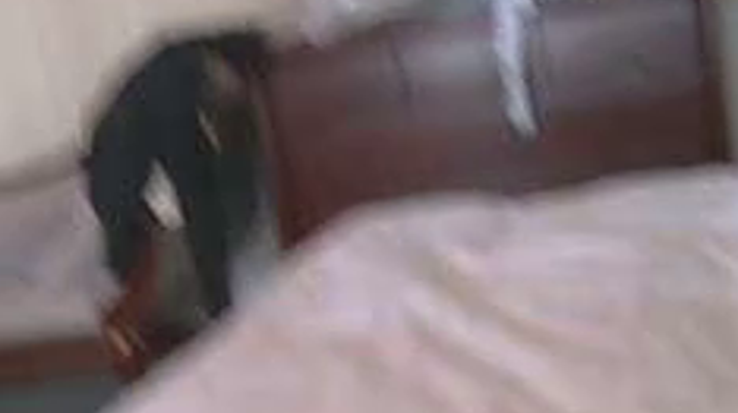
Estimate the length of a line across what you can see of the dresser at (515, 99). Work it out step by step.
Physical span ≈ 113.4 cm
Endpoints: (266, 147), (715, 61)
Span in pixels = √((715 − 266)² + (147 − 61)²) = 457 px
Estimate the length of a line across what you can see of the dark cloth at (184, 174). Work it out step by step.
Physical span ≈ 44.3 cm
Endpoints: (86, 174), (253, 174)
Span in pixels = 253 − 86 = 167 px
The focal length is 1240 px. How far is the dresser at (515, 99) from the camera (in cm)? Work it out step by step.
Depth = focal length × physical span ÷ span in pixels = 1240 × 113.4 ÷ 457 = 307.7 cm
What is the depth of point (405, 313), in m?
1.156
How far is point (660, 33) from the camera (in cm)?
291.6
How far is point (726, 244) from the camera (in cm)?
120.7
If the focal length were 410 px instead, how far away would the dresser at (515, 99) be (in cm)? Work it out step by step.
Depth = focal length × physical span ÷ span in pixels = 410 × 113.4 ÷ 457 = 101.7 cm
